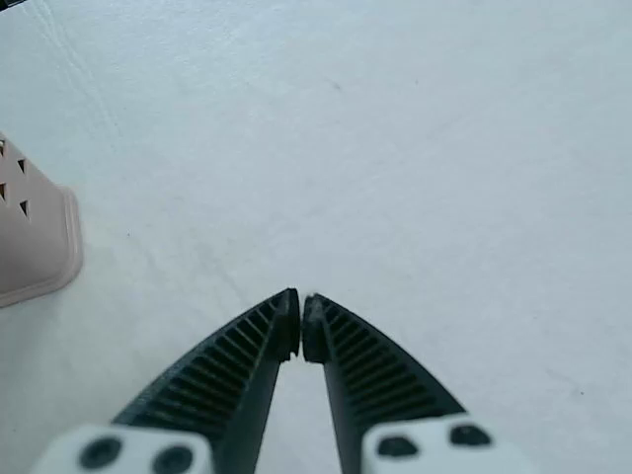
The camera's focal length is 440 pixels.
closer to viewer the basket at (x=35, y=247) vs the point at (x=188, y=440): the point at (x=188, y=440)
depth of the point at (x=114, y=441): 74 millimetres
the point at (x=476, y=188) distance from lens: 263 millimetres
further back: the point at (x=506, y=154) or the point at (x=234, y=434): the point at (x=506, y=154)
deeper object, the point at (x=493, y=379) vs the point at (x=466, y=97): the point at (x=466, y=97)
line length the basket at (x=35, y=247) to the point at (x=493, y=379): 233 millimetres
